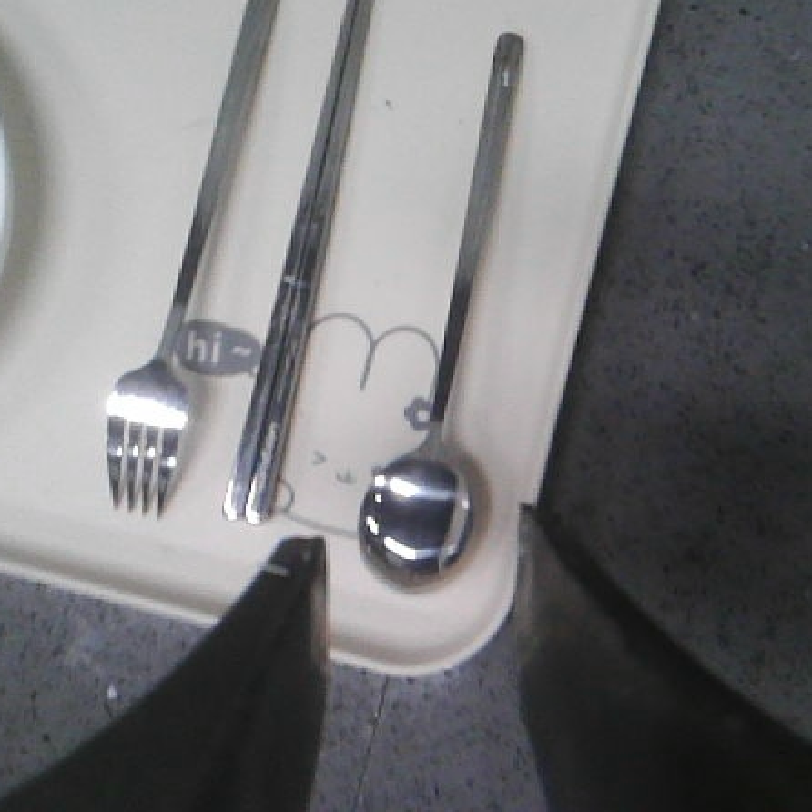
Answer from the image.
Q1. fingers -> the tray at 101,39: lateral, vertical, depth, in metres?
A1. The fingertips need to go 0.110 m to the left, 0.063 m up and 0.228 m forward.

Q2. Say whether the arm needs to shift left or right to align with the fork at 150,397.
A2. I'm going with left.

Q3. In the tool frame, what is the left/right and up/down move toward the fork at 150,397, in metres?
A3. The sideways and vertical offset from the gripper's axis to the fork at 150,397 is 0.088 m to the left and 0.045 m down.

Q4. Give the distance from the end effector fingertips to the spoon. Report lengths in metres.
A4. It's 0.161 m.

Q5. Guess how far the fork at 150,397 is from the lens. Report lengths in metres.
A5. It's roughly 0.291 m from the lens.

